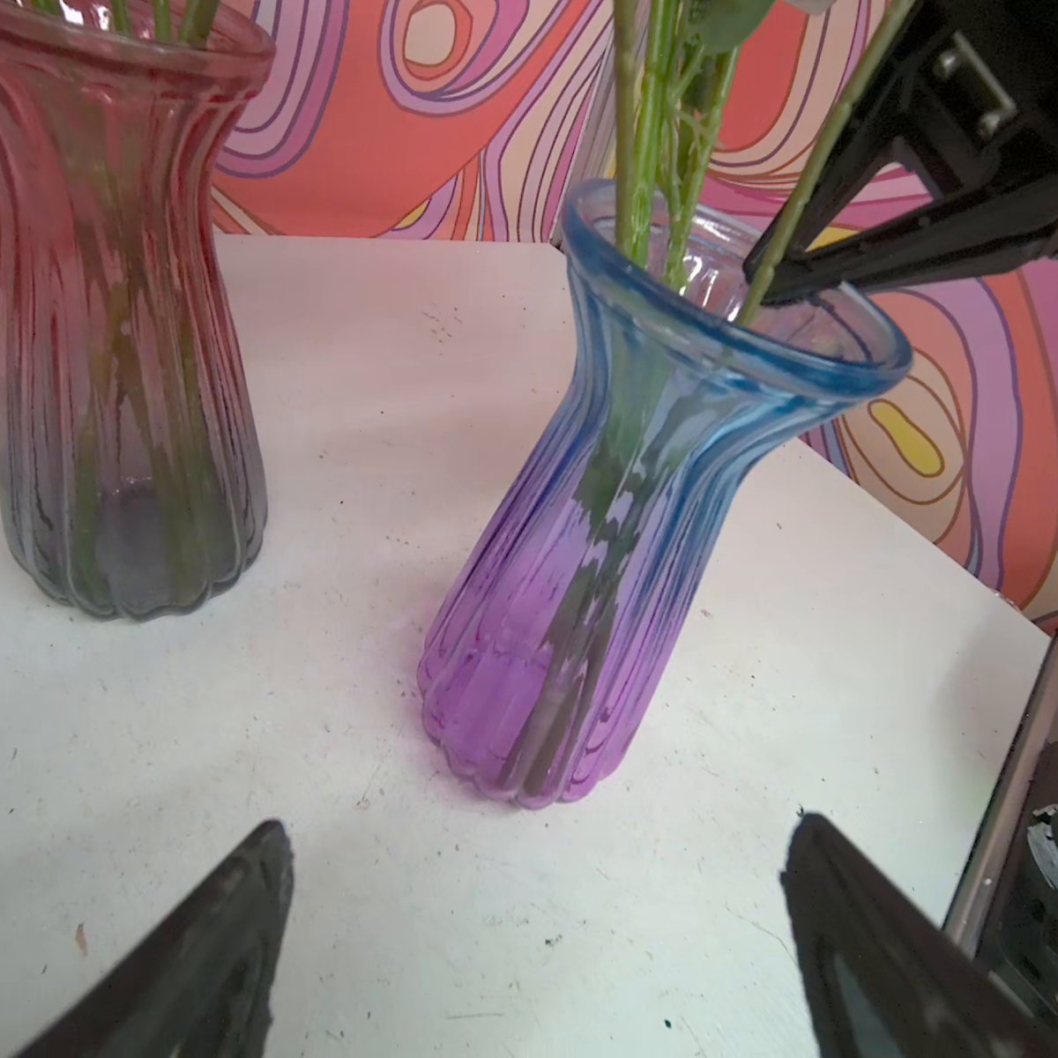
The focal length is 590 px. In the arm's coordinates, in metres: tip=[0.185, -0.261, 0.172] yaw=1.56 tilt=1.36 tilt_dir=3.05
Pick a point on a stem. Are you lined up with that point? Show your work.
Stem: pixel (860, 78)
Where the gripper would land if lowered straight down: below the image
Offset right in the image ≈ 0.058 m
Offset up in the image ≈ 0.153 m
Image right, in the arm's axes = (cos(yaw), sin(yaw)) = (cos(1.56), sin(1.56)) = (0.011, 1.000)
Image up, in the arm's axes = (-sin(yaw), cos(yaw)) = (-1.000, 0.011)
Move = offset right × image right + offset up × image up = 0.058 × (0.011, 1.000) + 0.153 × (-1.000, 0.011) = (-0.152, 0.060) m
Goal = tip + move = (0.185, -0.261) + (-0.152, 0.060) = (0.033, -0.201) m
Distance to move = √((-0.152)² + 0.060²) = 0.163 m
Lined up (within 0.02 m)? 0.163 ≥ 0.02, so no
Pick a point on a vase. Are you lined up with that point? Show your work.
Vase: pixel (561, 614)
Where the gripper would land if lowered straight down: below the image
Offset right in the image ≈ 0.029 m
Offset up in the image ≈ 0.097 m
Image right, in the arm's axes = (cos(yaw), sin(yaw)) = (cos(1.56), sin(1.56)) = (0.011, 1.000)
Image up, in the arm's axes = (-sin(yaw), cos(yaw)) = (-1.000, 0.011)
Move = offset right × image right + offset up × image up = 0.029 × (0.011, 1.000) + 0.097 × (-1.000, 0.011) = (-0.097, 0.030) m
Goal = tip + move = (0.185, -0.261) + (-0.097, 0.030) = (0.088, -0.231) m
Distance to move = √((-0.097)² + 0.030²) = 0.102 m
Lined up (within 0.02 m)? 0.102 ≥ 0.02, so no
